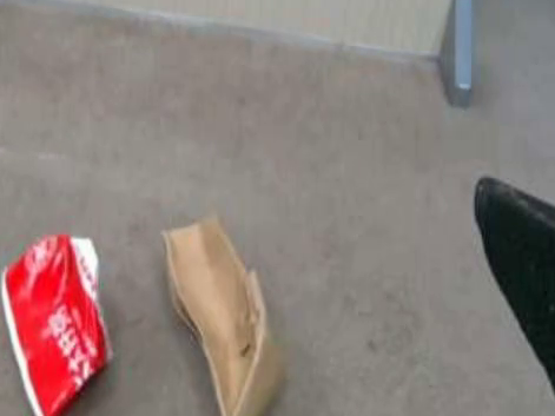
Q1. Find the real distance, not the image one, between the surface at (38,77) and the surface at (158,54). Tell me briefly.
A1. The distance from the surface at (38,77) to the surface at (158,54) is 21.1 cm.

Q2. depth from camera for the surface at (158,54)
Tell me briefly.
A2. In camera coordinates, the surface at (158,54) has a depth of 99.2 cm.

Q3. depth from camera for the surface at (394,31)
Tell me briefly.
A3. The distance from the camera to the surface at (394,31) is 112.1 cm.

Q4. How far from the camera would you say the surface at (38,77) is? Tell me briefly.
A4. From the lens, the surface at (38,77) is about 87.8 cm away.

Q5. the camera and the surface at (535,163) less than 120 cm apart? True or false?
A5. True

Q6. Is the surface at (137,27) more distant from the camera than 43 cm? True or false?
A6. True

